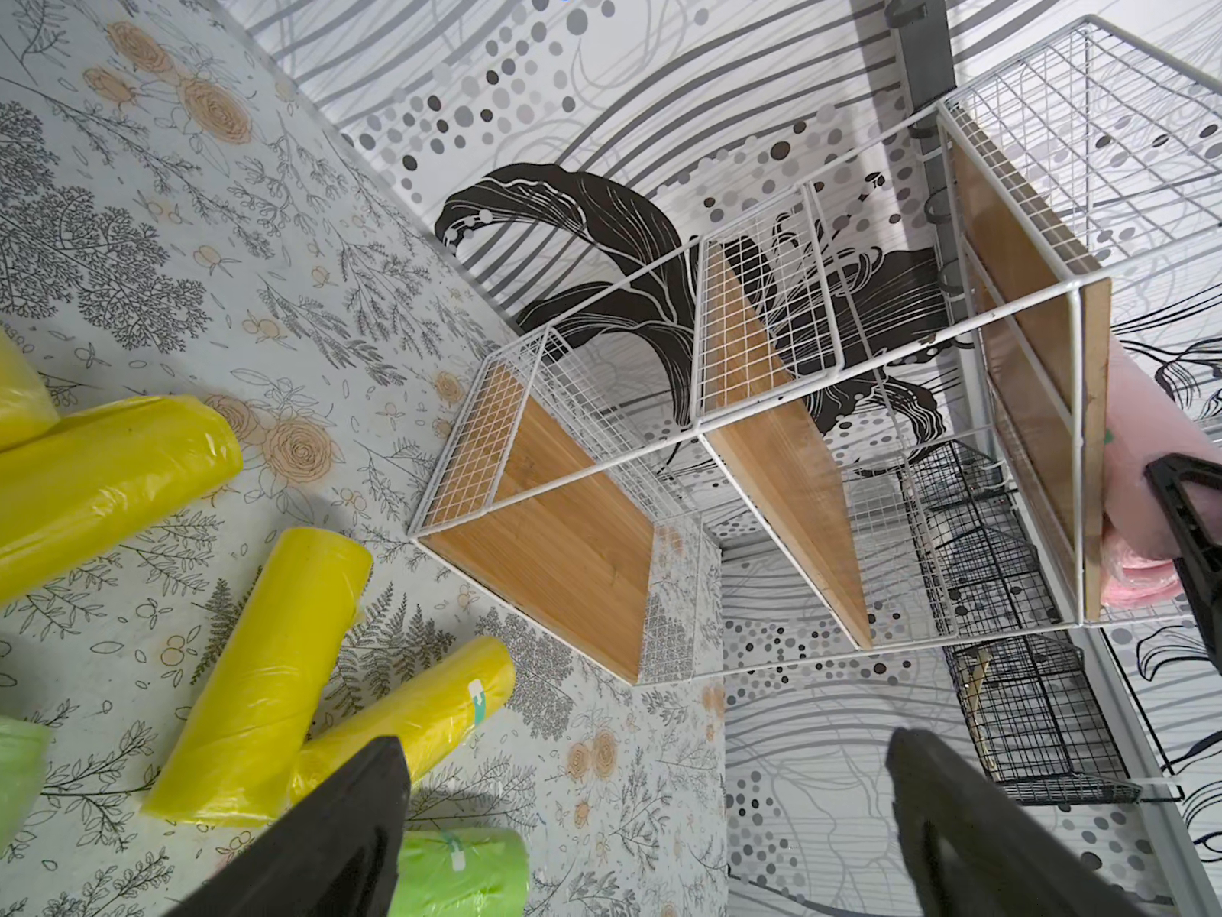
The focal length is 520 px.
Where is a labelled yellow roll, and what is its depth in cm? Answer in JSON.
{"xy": [432, 711], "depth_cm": 31.2}
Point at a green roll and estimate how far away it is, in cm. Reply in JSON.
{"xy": [463, 870], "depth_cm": 30.4}
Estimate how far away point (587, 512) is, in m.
0.56
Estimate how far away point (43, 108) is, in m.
0.27
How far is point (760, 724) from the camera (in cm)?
76.4
